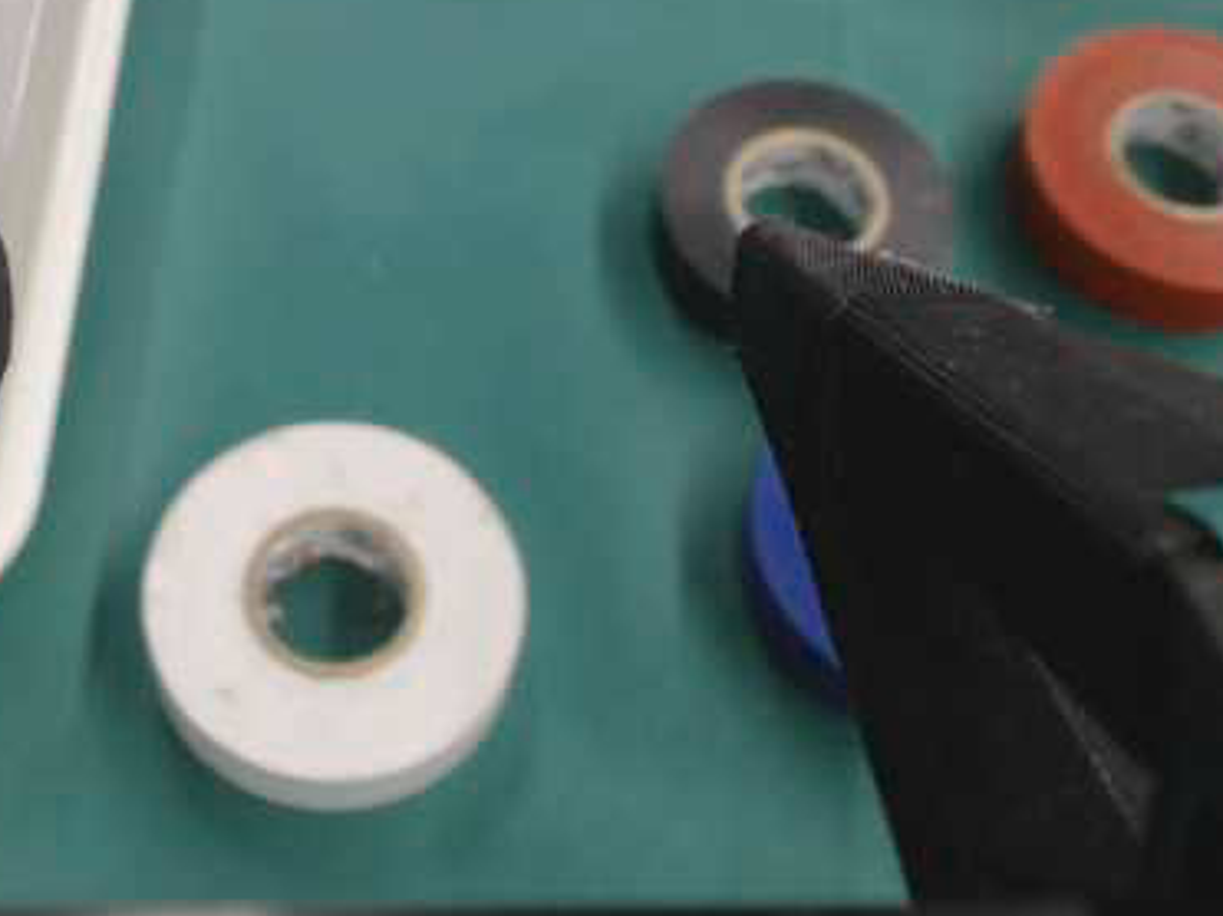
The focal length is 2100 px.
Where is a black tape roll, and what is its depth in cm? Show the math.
Position in the image: (815, 140)
Endpoints: (663, 226), (930, 152)
Size in pixels = √((930 - 663)² + (226 - 152)²) = 277 px
Physical size ≈ 6.5 cm
Depth = focal length · physical size / size in pixels = 2100 · 6.5 / 277 = 49.3 cm
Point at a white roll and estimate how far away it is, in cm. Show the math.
Position in the image: (311, 733)
Endpoints: (334, 423), (334, 808)
Size in pixels = 808 - 423 = 385 px
Physical size ≈ 7.8 cm
Depth = focal length · physical size / size in pixels = 2100 · 7.8 / 385 = 42.5 cm
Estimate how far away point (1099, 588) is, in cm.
9.8
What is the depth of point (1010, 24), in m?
0.525
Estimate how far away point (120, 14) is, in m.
0.467
